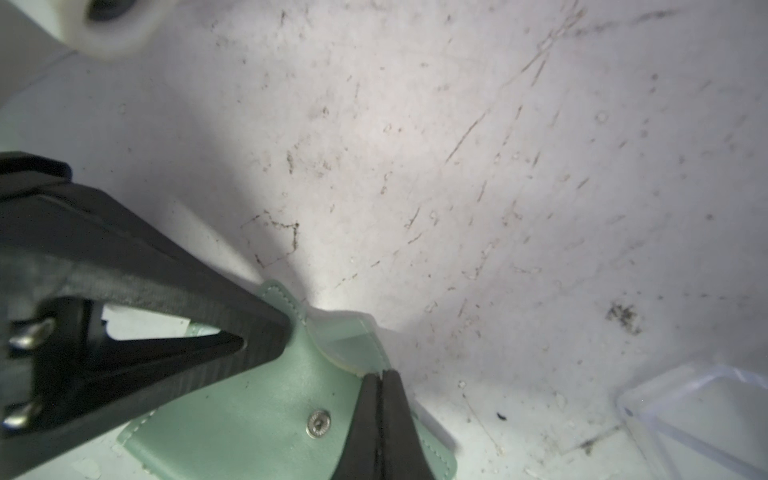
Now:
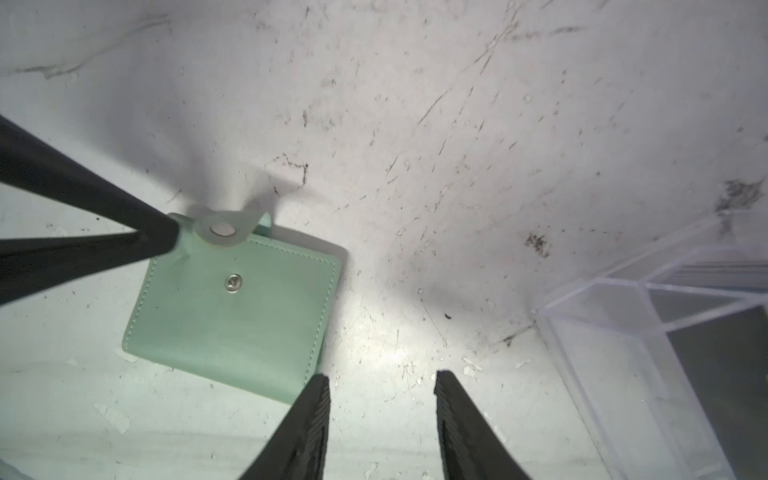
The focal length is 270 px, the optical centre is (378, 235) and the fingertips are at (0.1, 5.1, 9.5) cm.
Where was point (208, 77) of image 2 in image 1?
[157, 115]
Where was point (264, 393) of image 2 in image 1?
out of view
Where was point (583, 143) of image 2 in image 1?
[686, 174]
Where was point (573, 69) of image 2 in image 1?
[667, 71]
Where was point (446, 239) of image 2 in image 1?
[494, 315]
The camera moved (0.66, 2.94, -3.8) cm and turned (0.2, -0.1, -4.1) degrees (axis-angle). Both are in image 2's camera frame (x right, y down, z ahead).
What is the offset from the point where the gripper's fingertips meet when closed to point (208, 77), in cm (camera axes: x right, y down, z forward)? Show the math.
Match in image 1: (157, 115)
Lens distortion: small
Without the rotation = (157, 115) rotated by (-0.2, 0.1, 4.1) degrees = (167, 101)
Shift in x = 167 - 208 = -41 px
Pixels from centre = 167 - 378 = -211 px
Depth = (focal length * move right - pixels from centre * move ahead) / shift = (270 * 0.66 - (-211) * (-3.8)) / (-41) = (178.2 - 801.8) / (-41) = -623.6 / (-41) = 15.2 cm
Right of the camera ≈ -9.6 cm
Down from the camera ≈ -8.3 cm
From the fingertips = (right, down, depth) - fingertips = (-9.6, -8.3, 15.2) - (0.1, 5.1, 9.5) = (-9.7, -13.4, 5.7) cm
Between the fingers? no
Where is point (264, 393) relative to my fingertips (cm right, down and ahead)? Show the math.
Match in image 1: out of view, so can't triangulate
Depth ≈ 15.0 cm
Right of the camera ≈ -6.4 cm
Down from the camera ≈ 8.2 cm
From the fingertips = (right, down, depth) - fingertips = (-6.4, 8.2, 15.0) - (0.1, 5.1, 9.5) = (-6.5, 3.1, 5.5) cm
Between the fingers? no
